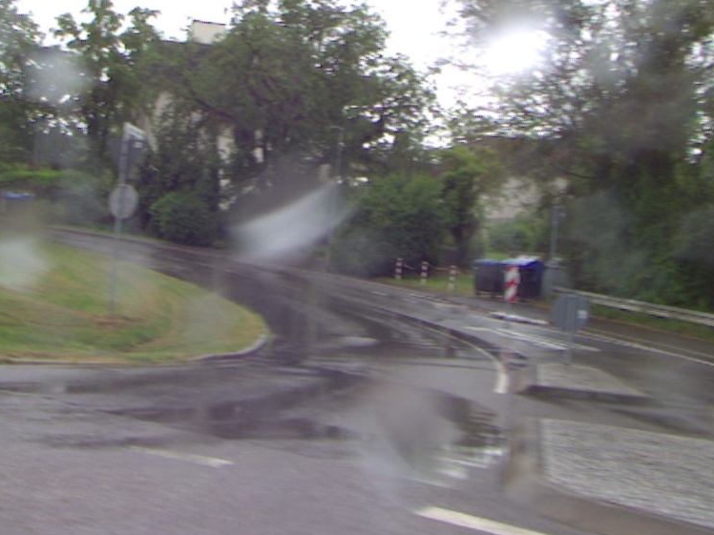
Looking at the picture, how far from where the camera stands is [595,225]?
31.8m

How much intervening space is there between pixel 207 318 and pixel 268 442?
1218 centimetres

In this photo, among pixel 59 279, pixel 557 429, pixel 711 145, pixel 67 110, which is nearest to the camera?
pixel 557 429

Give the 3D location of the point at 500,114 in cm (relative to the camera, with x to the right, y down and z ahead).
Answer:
(426, -445, 2943)

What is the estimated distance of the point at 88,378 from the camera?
32.8 ft

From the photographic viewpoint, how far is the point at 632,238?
30.8 m

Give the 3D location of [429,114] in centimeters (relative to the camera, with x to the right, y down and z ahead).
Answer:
(377, -798, 5214)

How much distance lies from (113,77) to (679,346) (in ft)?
169

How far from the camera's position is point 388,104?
49.8 meters

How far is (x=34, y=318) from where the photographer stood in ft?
48.5

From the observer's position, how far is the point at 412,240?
40.6 meters

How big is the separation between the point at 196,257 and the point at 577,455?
138 ft

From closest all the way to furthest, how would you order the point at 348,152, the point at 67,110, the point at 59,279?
the point at 59,279
the point at 348,152
the point at 67,110

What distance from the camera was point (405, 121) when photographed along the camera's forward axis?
49.2 meters

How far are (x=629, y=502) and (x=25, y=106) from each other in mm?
62901

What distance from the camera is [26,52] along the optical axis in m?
64.1

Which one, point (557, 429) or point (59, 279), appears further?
point (59, 279)

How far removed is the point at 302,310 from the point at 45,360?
13.7 m

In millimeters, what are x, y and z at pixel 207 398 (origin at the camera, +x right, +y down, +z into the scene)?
(-1555, 1298, 9615)

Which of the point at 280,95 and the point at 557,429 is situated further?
the point at 280,95

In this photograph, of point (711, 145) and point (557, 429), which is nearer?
point (557, 429)

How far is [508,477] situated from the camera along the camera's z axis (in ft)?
23.6

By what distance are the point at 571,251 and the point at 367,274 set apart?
33.7ft
